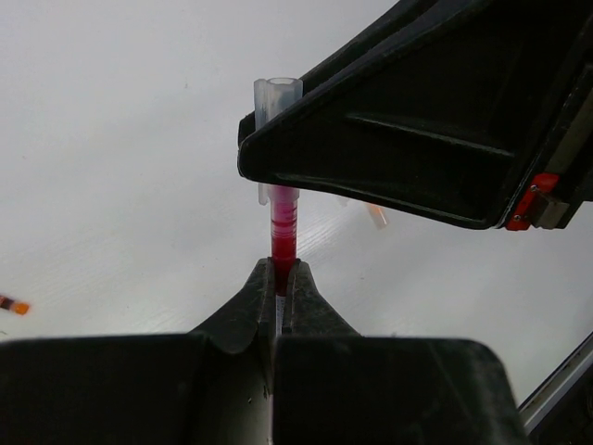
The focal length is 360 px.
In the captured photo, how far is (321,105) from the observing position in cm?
10.1

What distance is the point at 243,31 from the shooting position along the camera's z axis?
461 millimetres

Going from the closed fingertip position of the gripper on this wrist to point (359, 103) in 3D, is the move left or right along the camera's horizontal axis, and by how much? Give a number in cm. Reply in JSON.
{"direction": "right", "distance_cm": 2.3}

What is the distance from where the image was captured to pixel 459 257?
1.408 feet

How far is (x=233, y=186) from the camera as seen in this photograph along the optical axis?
15.55 inches

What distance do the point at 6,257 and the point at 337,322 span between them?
14.50 inches

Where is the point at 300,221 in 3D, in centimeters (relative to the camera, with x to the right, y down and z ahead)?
(0.2, -0.7, 40.0)

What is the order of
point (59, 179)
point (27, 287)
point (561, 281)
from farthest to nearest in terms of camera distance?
1. point (561, 281)
2. point (59, 179)
3. point (27, 287)

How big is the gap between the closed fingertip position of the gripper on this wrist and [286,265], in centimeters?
1.4

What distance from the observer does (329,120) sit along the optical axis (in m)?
0.10

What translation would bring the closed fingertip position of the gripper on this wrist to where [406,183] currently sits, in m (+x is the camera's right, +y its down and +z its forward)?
(0.039, -0.030, -0.036)

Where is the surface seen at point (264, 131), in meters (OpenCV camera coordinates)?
(-0.010, -0.028, 0.105)

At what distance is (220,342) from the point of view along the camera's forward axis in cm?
6.9

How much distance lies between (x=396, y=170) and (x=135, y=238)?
31.3 centimetres

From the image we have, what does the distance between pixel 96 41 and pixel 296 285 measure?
1.463 feet

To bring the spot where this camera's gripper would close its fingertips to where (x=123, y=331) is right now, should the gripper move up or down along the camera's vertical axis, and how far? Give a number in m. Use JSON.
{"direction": "down", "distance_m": 0.079}

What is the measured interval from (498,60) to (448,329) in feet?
1.19

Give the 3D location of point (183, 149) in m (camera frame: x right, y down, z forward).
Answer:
(-0.126, -0.085, 0.395)

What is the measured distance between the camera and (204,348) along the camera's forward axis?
0.133 ft

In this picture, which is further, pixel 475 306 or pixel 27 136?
pixel 475 306

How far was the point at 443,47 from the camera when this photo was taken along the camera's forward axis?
0.09m

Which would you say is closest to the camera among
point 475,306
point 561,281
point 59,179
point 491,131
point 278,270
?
point 491,131

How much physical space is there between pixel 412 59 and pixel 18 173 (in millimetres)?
398

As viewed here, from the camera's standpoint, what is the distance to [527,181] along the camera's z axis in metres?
0.10

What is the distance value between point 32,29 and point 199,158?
23.7cm

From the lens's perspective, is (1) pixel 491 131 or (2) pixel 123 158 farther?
(2) pixel 123 158

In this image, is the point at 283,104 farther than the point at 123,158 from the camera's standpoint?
No
